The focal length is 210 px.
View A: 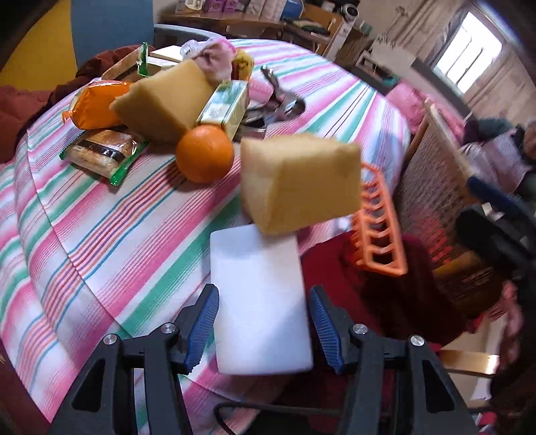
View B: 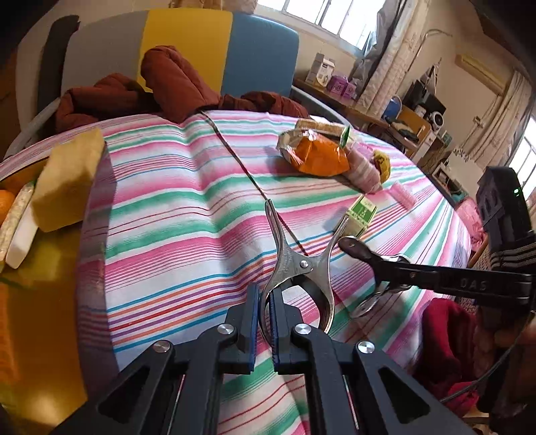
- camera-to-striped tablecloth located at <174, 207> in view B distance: 0.186 m
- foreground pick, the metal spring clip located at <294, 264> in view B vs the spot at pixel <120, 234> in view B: the metal spring clip located at <294, 264> in view B
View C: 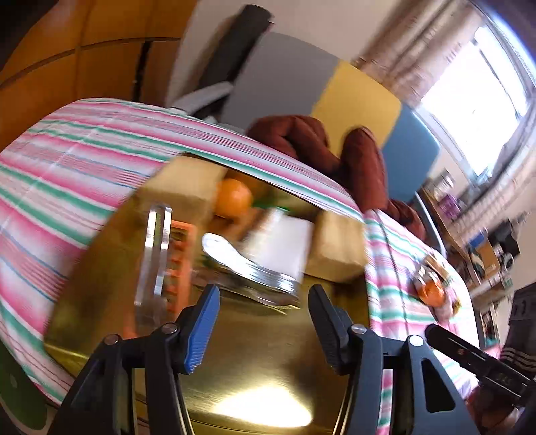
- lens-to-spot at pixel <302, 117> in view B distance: 0.541 m
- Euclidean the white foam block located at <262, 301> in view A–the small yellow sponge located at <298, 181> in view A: 0.077 m
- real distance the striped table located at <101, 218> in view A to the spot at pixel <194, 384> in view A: 0.151 m
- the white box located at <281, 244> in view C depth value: 0.221 m
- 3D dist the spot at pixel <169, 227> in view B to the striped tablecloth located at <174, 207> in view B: 0.025 m
